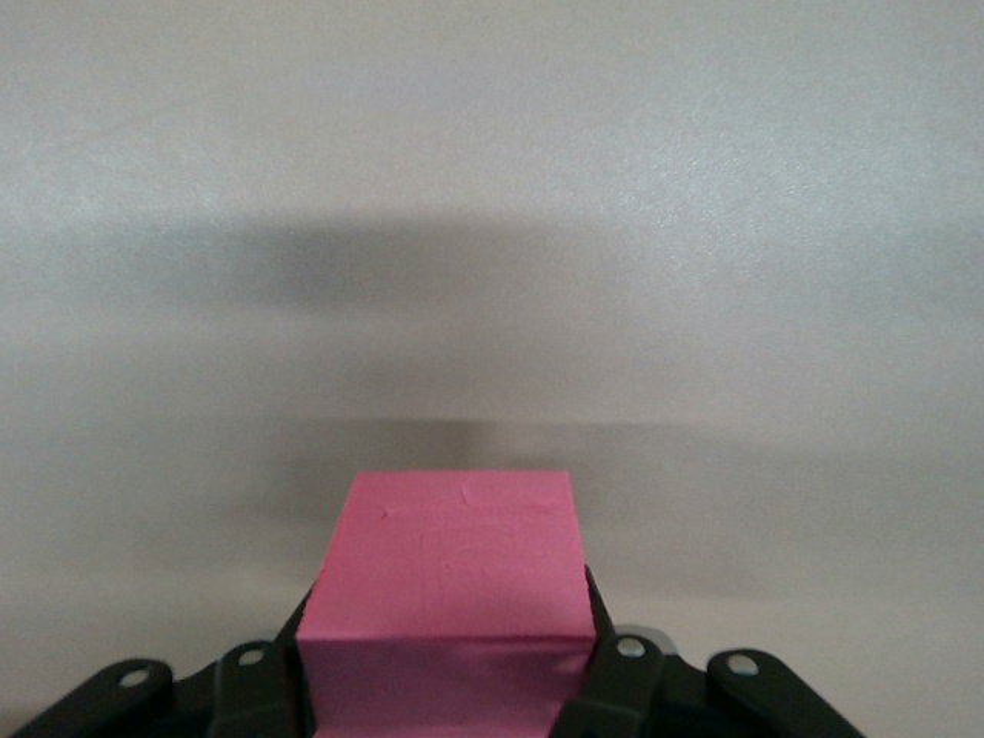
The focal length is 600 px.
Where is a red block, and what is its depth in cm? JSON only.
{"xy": [446, 629], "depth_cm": 11.8}
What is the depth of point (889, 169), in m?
0.198
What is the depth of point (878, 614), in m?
0.238
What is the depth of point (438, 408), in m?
0.229
